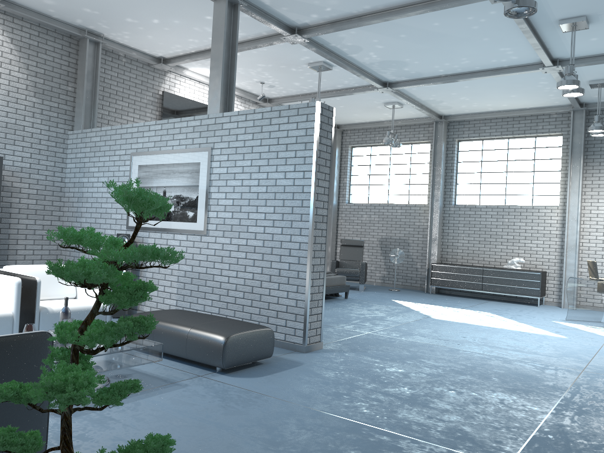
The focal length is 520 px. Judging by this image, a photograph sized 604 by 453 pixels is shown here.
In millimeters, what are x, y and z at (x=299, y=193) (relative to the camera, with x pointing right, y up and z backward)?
(-27, 337, -5286)

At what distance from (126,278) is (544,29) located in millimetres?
6731

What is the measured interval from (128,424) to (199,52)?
6.66 metres

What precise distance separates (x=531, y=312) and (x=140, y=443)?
29.6 feet

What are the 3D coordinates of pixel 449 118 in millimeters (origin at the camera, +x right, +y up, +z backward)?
(3302, 2428, -11735)

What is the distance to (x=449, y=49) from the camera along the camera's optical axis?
7.69 m

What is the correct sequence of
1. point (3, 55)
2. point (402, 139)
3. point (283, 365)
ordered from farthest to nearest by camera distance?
1. point (402, 139)
2. point (3, 55)
3. point (283, 365)

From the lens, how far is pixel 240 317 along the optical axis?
223 inches

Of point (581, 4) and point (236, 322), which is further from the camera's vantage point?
point (581, 4)

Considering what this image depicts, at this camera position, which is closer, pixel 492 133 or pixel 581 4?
pixel 581 4

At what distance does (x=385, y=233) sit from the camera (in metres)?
12.8

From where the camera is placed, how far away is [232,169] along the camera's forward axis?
5.83m

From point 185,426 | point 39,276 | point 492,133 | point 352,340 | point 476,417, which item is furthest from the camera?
point 492,133

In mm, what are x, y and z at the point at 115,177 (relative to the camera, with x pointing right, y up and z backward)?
(-2519, 659, -7080)

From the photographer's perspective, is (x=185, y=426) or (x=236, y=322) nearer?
(x=185, y=426)

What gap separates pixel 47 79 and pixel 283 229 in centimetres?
461

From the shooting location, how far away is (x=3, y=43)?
7026 mm

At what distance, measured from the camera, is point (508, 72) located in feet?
27.1

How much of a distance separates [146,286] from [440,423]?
2333mm

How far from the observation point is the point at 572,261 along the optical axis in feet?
33.4

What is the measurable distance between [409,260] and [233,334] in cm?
866

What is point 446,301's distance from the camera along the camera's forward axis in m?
10.3

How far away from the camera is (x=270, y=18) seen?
6846mm
